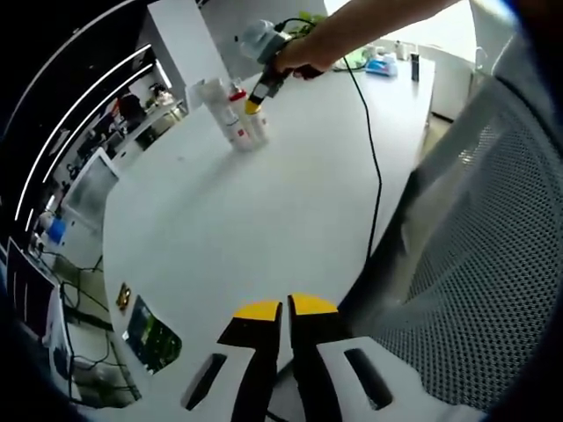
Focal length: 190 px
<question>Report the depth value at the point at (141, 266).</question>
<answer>12 inches</answer>
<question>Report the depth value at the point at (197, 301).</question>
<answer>9 inches</answer>
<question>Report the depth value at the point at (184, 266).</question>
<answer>11 inches</answer>
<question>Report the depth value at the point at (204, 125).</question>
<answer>25 inches</answer>
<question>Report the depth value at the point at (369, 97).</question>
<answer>17 inches</answer>
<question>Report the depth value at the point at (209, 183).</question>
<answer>15 inches</answer>
